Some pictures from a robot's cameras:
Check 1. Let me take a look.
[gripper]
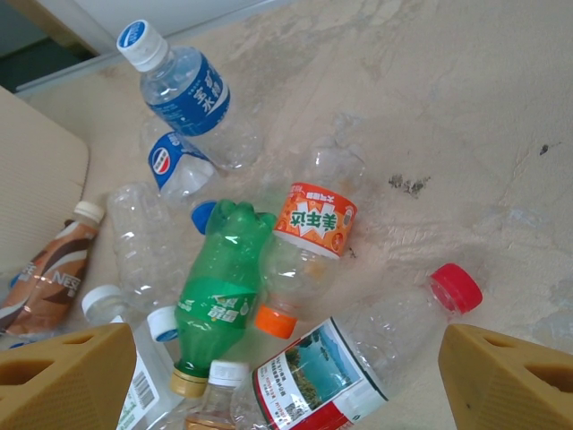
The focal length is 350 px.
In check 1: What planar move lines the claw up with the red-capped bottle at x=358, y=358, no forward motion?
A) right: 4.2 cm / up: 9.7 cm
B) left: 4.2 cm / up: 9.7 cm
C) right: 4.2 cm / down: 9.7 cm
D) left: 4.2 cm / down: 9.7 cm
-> C)
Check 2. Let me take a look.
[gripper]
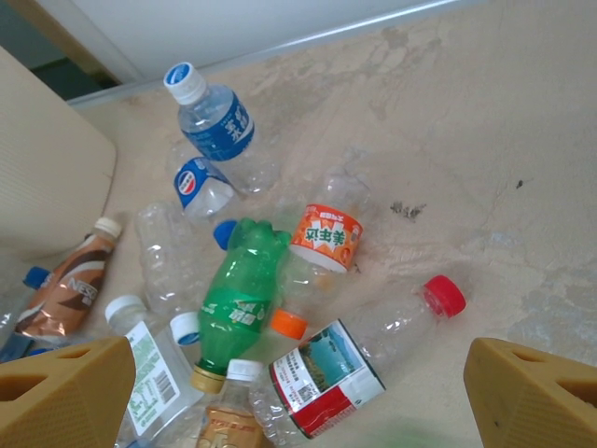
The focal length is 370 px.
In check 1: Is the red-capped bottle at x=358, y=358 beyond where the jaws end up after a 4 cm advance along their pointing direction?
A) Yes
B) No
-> A)
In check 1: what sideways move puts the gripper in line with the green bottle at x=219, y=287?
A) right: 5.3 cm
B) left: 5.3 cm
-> B)
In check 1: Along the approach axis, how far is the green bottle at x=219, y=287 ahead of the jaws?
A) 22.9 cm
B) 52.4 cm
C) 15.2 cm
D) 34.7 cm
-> C)
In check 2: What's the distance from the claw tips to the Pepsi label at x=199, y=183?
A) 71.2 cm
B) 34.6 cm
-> B)
